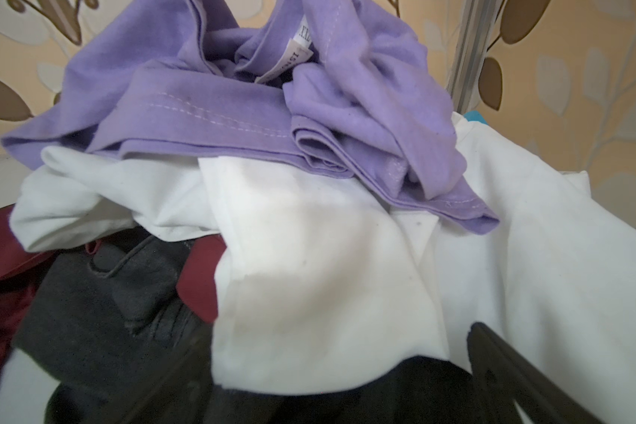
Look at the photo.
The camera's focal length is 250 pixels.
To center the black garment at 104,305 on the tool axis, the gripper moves 0.154 m to the left and 0.048 m down.
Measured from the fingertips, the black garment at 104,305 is 0.171 m away.
